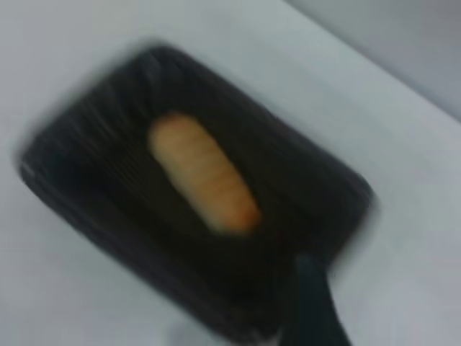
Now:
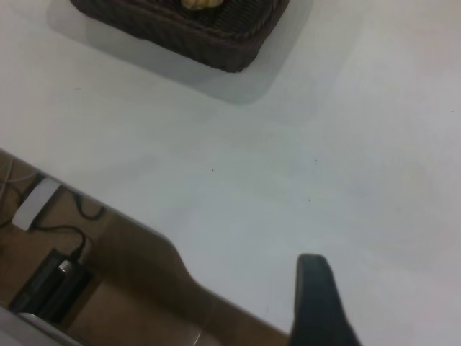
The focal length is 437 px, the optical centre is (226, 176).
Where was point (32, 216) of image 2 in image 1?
out of view
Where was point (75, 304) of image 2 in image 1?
out of view
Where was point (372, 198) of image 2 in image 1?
out of view
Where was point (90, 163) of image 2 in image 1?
out of view
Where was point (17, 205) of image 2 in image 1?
out of view
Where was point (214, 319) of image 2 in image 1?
out of view
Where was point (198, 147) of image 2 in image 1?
out of view
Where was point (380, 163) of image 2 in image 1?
out of view
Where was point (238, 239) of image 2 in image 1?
out of view
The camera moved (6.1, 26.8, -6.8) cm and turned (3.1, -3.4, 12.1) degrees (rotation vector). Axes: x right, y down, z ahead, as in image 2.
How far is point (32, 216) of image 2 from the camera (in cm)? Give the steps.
In image 1: out of view, so can't triangulate
Estimated depth ≈ 135.3 cm
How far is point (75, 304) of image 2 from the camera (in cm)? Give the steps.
In image 1: out of view, so can't triangulate
Estimated depth ≈ 124.5 cm
